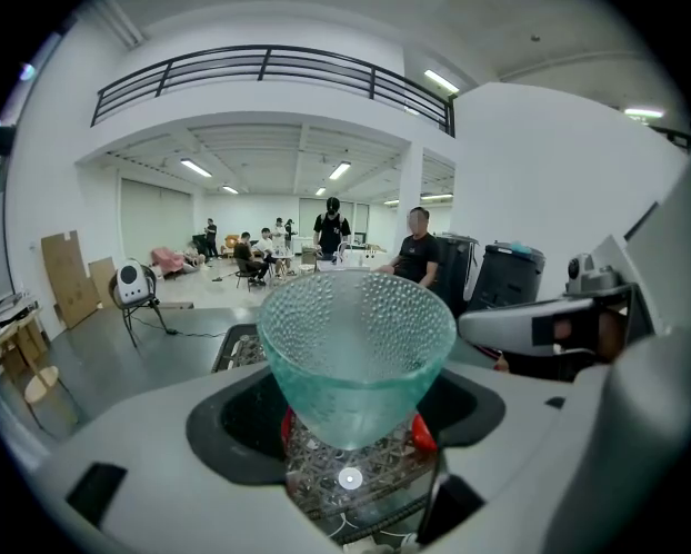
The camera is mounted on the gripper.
Quick one: the point at (442,154) nearer the lens than the point at (239,282)? (Y/N) -> Y
Could you estimate how far the point at (242,140) is from the camera? -> 2.23m
Report the depth value at the point at (291,142). -> 2.55m
